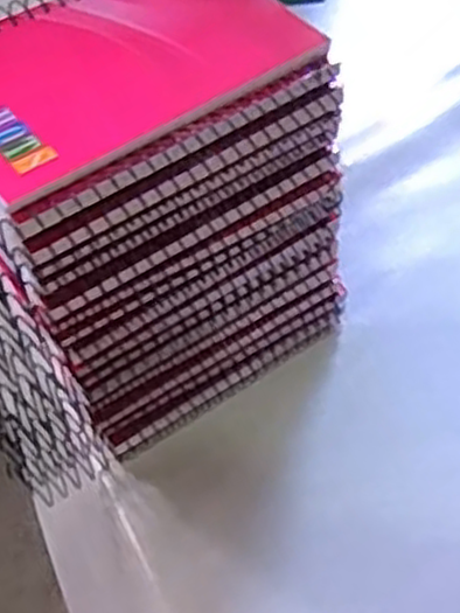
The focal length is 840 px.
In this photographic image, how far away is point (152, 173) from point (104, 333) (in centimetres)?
7.7

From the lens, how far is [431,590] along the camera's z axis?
36.8 cm

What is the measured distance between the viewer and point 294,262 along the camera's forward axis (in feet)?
1.229

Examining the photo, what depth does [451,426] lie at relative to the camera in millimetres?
402

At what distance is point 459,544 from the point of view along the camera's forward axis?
0.377 meters

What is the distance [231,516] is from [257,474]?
2.1 centimetres

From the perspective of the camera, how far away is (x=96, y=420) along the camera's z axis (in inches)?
14.56

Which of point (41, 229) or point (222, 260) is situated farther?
point (222, 260)

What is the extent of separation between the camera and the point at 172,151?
0.274 meters

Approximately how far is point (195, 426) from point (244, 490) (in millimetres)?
39

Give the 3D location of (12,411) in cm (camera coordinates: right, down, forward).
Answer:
(-7.8, 3.6, 32.6)

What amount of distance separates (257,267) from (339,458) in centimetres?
9.8

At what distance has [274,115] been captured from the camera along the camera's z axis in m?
0.292

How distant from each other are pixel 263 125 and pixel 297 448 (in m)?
0.165

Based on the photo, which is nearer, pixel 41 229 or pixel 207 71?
pixel 41 229

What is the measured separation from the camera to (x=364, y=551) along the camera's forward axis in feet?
1.235

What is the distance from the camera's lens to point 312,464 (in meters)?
0.393

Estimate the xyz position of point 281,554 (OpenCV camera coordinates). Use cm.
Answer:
(2.3, 10.1, 37.6)

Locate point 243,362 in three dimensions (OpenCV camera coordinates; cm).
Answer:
(0.7, 2.5, 40.3)

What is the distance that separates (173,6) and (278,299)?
0.144 m
